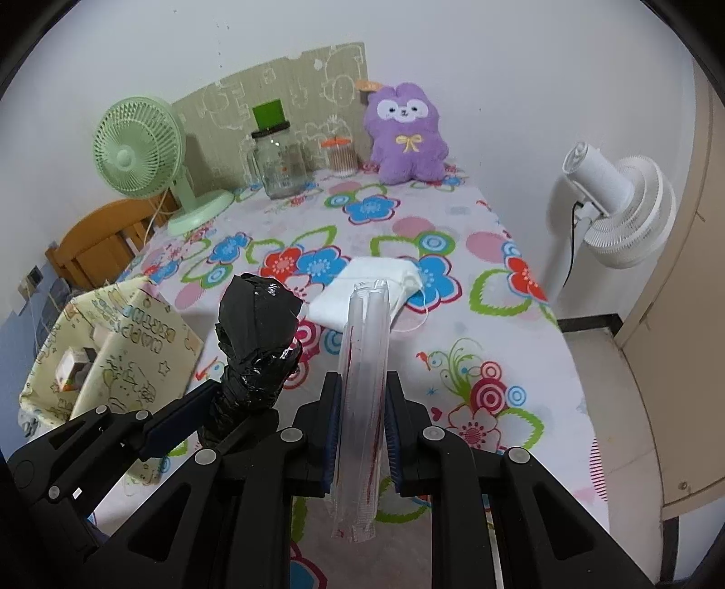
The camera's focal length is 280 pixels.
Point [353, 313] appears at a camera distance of 5 inches.
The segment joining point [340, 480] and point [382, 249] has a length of 10 inches.
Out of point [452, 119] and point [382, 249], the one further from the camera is point [452, 119].
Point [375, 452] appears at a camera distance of 4 inches.
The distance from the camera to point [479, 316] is 9 inches.
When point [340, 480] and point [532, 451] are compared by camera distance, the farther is point [532, 451].
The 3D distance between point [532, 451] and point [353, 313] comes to 6 inches.
